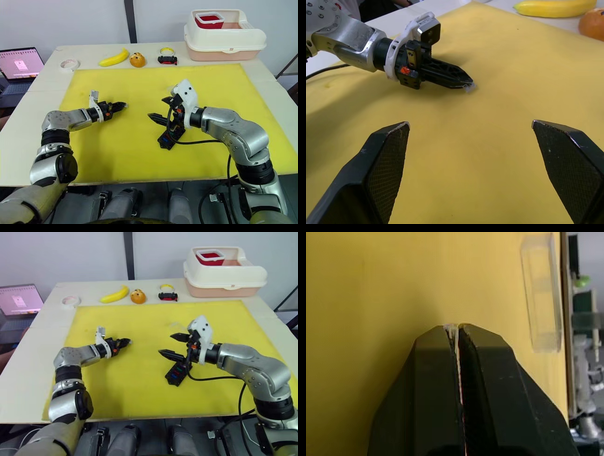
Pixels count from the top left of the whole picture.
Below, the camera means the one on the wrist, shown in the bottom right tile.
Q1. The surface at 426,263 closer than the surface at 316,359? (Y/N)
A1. N.

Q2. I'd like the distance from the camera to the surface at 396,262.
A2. Approx. 9.1 cm.

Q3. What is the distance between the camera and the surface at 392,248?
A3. Approx. 9.0 cm.

